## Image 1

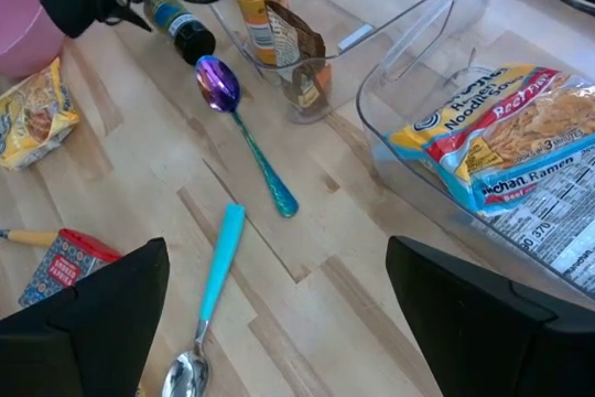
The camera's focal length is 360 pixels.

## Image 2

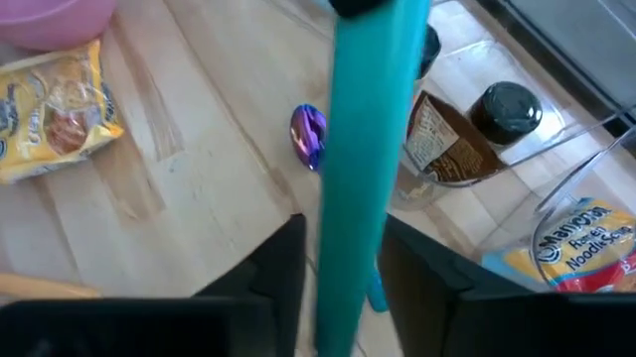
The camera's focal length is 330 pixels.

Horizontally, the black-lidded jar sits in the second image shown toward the right.
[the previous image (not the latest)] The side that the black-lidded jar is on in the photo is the left.
